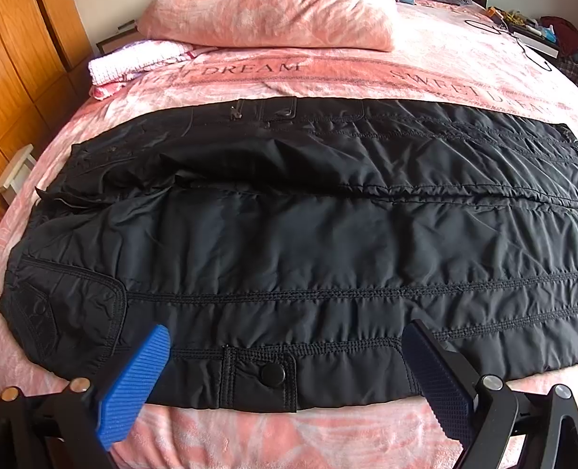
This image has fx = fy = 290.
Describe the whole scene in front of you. A black garment with stitched seams is spread out across a bed with a pinkish, patterned cover that has lettering on it. A pink pillow and a folded pink and white cloth lie beyond it, with wooden furniture at the left. Two gripper fingers with blue inner surfaces reach in from the bottom of the view.
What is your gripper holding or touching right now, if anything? Nothing held; possibly touching the garment
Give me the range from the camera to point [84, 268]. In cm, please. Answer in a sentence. I'd say 23.7 centimetres.
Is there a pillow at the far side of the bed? Yes, there is a pillow at the far side of the bed.
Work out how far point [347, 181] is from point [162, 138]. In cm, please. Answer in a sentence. That's roughly 24.9 centimetres.
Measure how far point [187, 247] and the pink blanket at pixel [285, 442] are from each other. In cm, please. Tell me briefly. 18.5 centimetres or so.
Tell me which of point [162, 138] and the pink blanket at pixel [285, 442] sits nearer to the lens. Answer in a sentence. The pink blanket at pixel [285, 442] is nearer.
